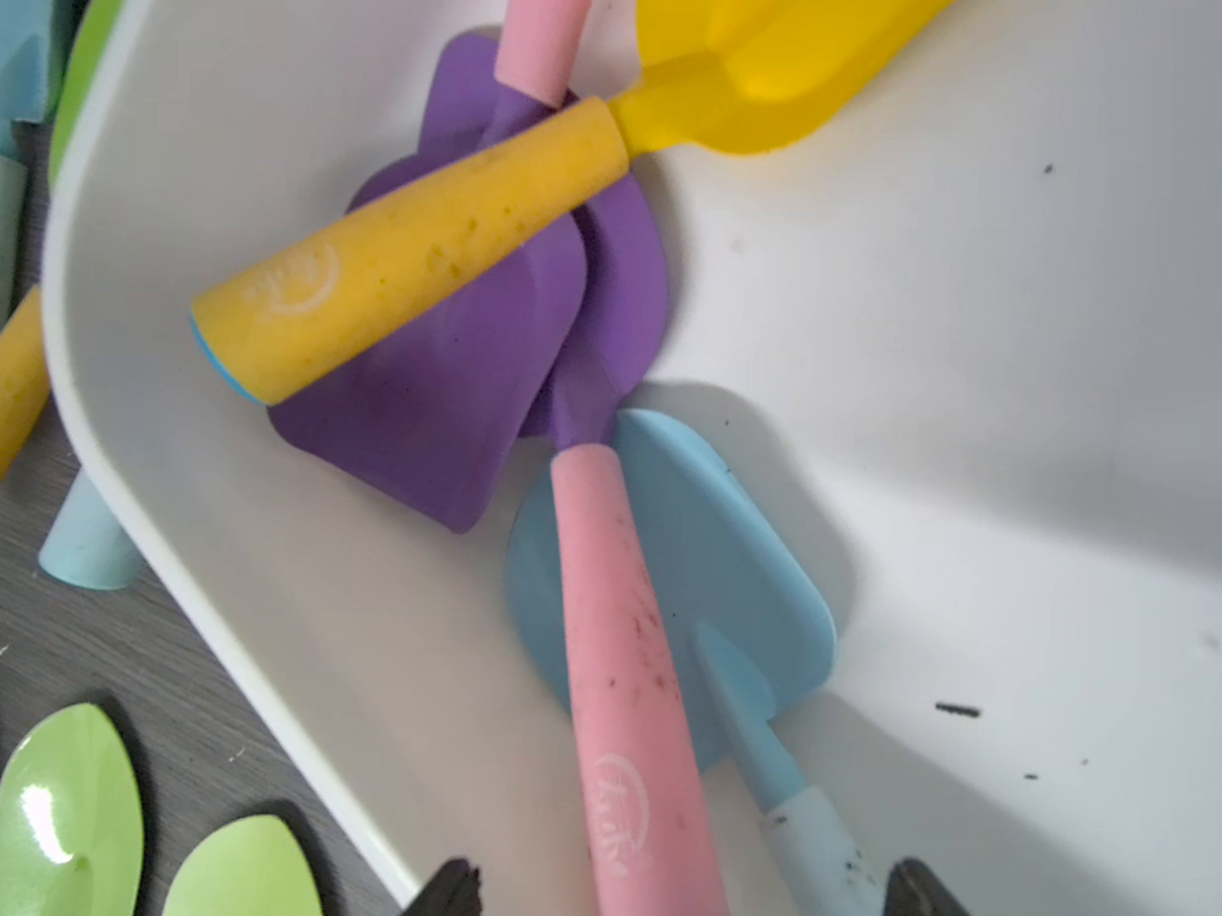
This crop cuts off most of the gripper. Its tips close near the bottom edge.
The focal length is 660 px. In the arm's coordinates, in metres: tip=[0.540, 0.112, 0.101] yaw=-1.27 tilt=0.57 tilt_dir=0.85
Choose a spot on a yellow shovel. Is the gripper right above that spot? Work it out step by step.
Yellow shovel: at (784, 4)
Where the gripper would land: (785, 748)
Error right in the picture ~ 0.003 m
Error up in the picture ~ 0.153 m
Picture right, in the arm's axes = (cos(yaw), sin(yaw)) = (cos(-1.27), sin(-1.27)) = (0.296, -0.955)
Picture up, in the arm's axes = (-sin(yaw), cos(yaw)) = (0.955, 0.296)
Move = error right * picture right + error up * picture up = 0.003 * (0.296, -0.955) + 0.153 * (0.955, 0.296) = (0.147, 0.042) m
New position = tip + move = (0.540, 0.112) + (0.147, 0.042) = (0.687, 0.154) m
Distance to move = sqrt(0.147**2 + 0.042**2) = 0.153 m
Lined up (within 0.02 m)? 0.153 >= 0.02, so no
